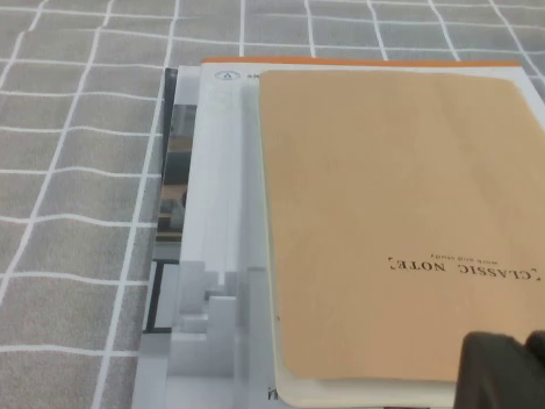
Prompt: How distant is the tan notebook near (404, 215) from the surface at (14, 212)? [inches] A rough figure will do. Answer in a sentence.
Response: The distance from the surface at (14, 212) to the tan notebook near (404, 215) is 7 in.

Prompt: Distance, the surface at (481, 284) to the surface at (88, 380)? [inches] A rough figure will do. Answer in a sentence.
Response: The surface at (88, 380) lies at a distance from the surface at (481, 284) of about 6 in.

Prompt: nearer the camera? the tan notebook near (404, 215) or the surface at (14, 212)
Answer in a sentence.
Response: Measured from the camera, the closer of the tan notebook near (404, 215) and the surface at (14, 212) is the tan notebook near (404, 215).

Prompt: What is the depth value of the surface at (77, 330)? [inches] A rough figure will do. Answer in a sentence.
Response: The camera sees the surface at (77, 330) at a depth of 11 in.

